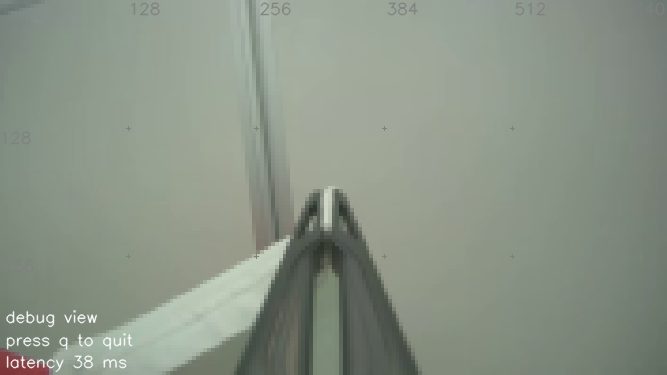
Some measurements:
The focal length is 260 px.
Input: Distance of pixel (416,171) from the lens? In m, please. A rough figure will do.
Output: 0.41
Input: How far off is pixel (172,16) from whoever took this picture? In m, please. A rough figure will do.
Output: 0.47
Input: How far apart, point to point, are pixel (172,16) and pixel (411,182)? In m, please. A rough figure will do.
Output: 0.53
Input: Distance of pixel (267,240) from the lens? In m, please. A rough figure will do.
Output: 0.45
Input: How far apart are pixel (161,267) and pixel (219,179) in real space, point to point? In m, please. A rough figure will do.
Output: 0.19
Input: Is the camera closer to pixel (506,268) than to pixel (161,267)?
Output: yes
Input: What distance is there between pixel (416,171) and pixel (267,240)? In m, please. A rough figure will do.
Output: 0.28
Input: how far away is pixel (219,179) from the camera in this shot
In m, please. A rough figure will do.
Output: 0.46
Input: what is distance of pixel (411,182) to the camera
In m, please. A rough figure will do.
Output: 0.41
